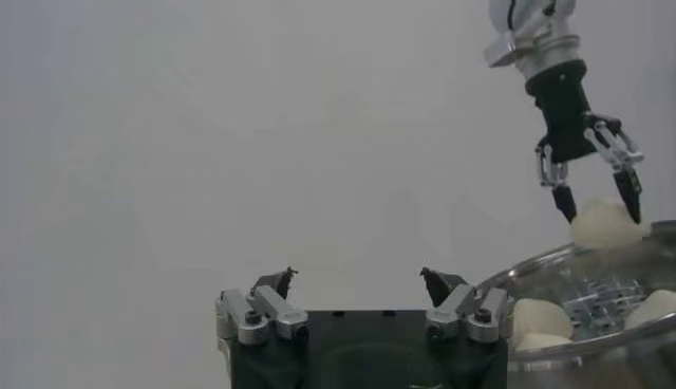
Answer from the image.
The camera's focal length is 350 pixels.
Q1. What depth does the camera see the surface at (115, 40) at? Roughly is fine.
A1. Roughly 70 cm

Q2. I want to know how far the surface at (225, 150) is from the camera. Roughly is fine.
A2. Roughly 71 cm

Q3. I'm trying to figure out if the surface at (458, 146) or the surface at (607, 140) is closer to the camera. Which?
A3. The surface at (607, 140)

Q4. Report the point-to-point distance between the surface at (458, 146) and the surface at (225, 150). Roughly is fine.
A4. Roughly 48 cm

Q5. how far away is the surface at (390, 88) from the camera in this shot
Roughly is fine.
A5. Roughly 74 cm

